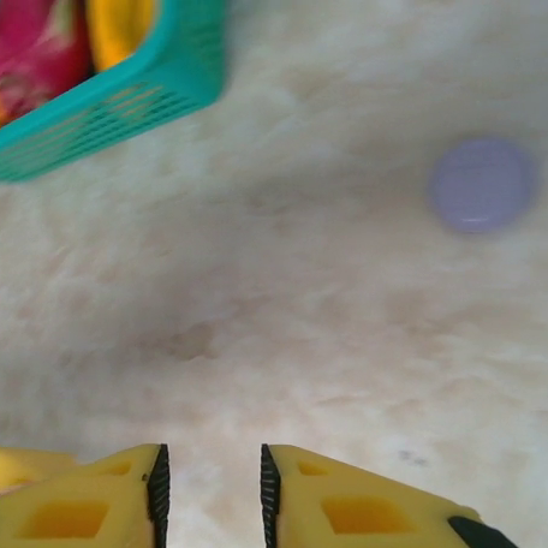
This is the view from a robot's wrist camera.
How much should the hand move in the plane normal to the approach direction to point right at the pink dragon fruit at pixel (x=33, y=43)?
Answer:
Left 0.148 metres and up 0.086 metres
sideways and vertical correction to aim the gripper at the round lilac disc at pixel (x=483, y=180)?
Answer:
Right 0.134 metres and up 0.020 metres
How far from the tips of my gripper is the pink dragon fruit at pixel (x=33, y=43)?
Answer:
0.407 metres
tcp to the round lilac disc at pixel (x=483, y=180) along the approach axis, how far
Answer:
0.162 metres
